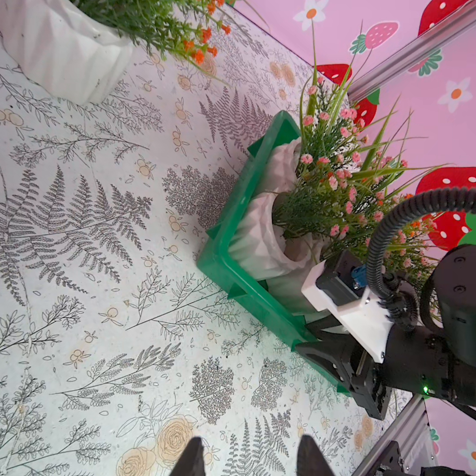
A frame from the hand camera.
Does the potted gypsophila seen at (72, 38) fall inside the right half of the frame? Return JSON.
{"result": "no"}
With columns numbered from the right edge, is the column shift that would bring the potted gypsophila to the centre negative or positive? Return JSON.
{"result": "negative"}
